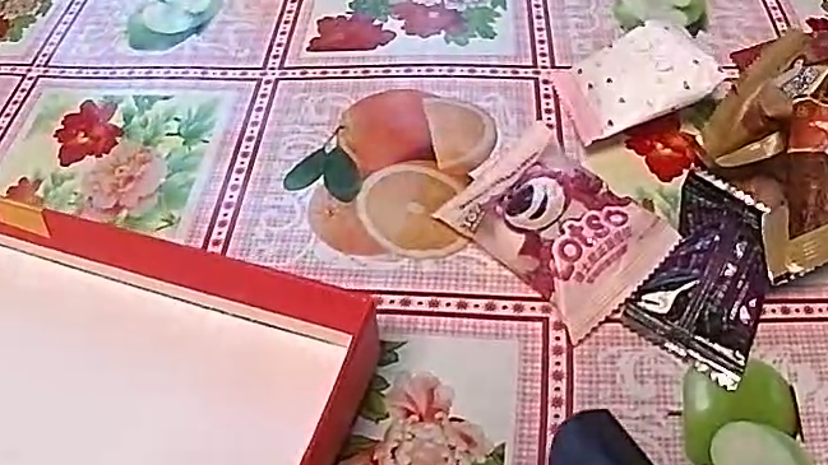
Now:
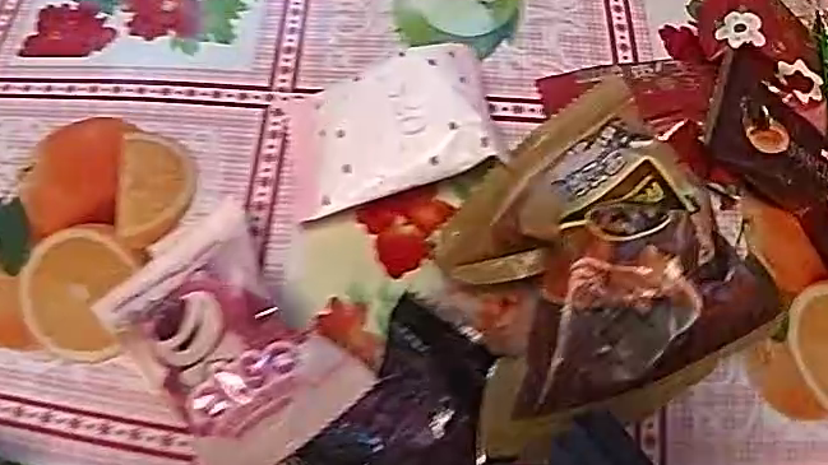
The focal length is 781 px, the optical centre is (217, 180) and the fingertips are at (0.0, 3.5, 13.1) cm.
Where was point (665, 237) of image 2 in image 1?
out of view
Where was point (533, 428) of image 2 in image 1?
[805, 245]
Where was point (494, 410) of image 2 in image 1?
[774, 240]
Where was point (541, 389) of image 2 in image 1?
[807, 211]
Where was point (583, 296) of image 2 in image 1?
[823, 141]
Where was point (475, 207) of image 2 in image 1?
[722, 115]
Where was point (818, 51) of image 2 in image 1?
out of view
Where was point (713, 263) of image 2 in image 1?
out of view
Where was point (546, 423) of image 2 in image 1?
[814, 238]
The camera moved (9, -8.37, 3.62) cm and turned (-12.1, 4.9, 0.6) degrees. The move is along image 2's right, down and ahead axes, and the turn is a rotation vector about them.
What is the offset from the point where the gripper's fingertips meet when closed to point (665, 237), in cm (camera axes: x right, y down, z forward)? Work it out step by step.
Same point in image 1: out of view, so can't triangulate
Depth ≈ 17.1 cm
Right of the camera ≈ 11.1 cm
Down from the camera ≈ 1.4 cm
From the fingertips = (right, down, depth) - fingertips = (11.1, 1.4, 17.1) - (0.0, 3.5, 13.1) = (11.1, -2.1, 4.0) cm
Between the fingers? no
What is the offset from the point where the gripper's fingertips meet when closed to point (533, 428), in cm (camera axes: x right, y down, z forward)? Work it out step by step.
Same point in image 1: (805, 245)
Lens distortion: significant, but it mostly cancels in the depth
Without the rotation = (805, 245) rotated by (12.1, -4.9, -0.6) degrees = (709, 75)
Parallax in y = 75 - 428 = -353 px
Pixels from centre = 75 - 180 = -105 px
Depth = (focal length · move down - pixels from centre · move ahead) / parallax = (781 · (-8.37) - (-105) · 3.62) / (-353) = (-6536.97 - (-380.1)) / (-353) = -6156.87 / (-353) = 17.4 cm
Right of the camera ≈ 7.8 cm
Down from the camera ≈ 6.2 cm
From the fingertips = (right, down, depth) - fingertips = (7.8, 6.2, 17.4) - (0.0, 3.5, 13.1) = (7.8, 2.7, 4.3) cm
Between the fingers? no
